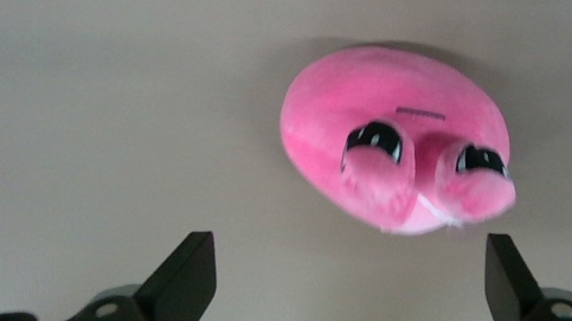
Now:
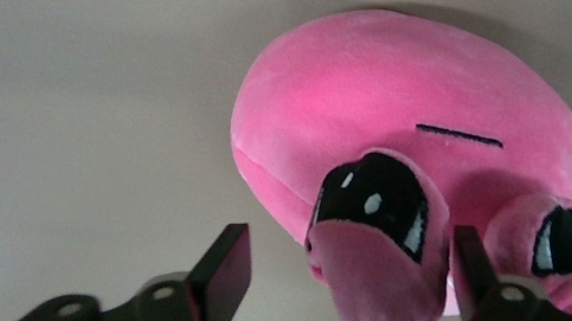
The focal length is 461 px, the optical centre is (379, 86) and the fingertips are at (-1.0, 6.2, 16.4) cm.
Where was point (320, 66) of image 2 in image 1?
[339, 79]
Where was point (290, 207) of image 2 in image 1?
[325, 166]
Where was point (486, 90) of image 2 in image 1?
[435, 89]
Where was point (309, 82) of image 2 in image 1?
[333, 89]
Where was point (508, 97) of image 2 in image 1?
[449, 92]
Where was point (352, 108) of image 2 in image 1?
[360, 101]
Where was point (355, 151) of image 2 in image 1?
[363, 122]
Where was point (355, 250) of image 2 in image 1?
[367, 158]
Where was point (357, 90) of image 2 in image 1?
[362, 91]
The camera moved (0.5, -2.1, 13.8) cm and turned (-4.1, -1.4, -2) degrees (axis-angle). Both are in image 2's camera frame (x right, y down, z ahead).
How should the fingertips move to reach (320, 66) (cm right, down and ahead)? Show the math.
Same point in image 1: (339, 79)
Lens distortion: small
Corrected for the turn = (339, 79) rotated by (4.1, 1.4, 2) degrees = (351, 45)
Parallax in x = 351 − 320 = 31 px
Pixels from centre = 351 − 379 = -28 px
Depth = (focal length × move right − pixels from centre × move ahead) ÷ parallax = (461 × 0.5 − (-28) × 13.8) ÷ 31 = (230.5 − (-386.4)) ÷ 31 = 616.9 ÷ 31 = 19.9 cm
Right of the camera = (x − centre x) × depth ÷ focal length = (320 − 379) × 19.9 ÷ 461 = -2.5 cm
Down from the camera = (y − centre y) × depth ÷ focal length = (66 − 86) × 19.9 ÷ 461 = -0.9 cm
From the fingertips = (right, down, depth) − fingertips = (-2.5, -0.9, 19.9) − (-1.0, 6.2, 16.4) = (-1.5, -7.1, 3.5) cm
Is that point where the fingertips would close? no
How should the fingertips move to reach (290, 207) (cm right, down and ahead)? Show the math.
Same point in image 1: (325, 166)
Lens distortion: small
Corrected for the turn = (325, 166) rotated by (4.1, 1.4, 2) degrees = (335, 131)
Parallax in y = 131 − 207 = -76 px
Pixels from centre = 131 − 86 = 45 px
Depth = (focal length × move down − pixels from centre × move ahead) ÷ parallax = (461 × (-2.1) − 45 × 13.8) ÷ (-76) = (-968.1 − 621) ÷ (-76) = -1589.1 ÷ (-76) = 20.9 cm
Right of the camera = (x − centre x) × depth ÷ focal length = (290 − 379) × 20.9 ÷ 461 = -4.0 cm
Down from the camera = (y − centre y) × depth ÷ focal length = (207 − 86) × 20.9 ÷ 461 = 5.5 cm
From the fingertips = (right, down, depth) − fingertips = (-4.0, 5.5, 20.9) − (-1.0, 6.2, 16.4) = (-3.0, -0.7, 4.5) cm
Is that point where the fingertips would close? no
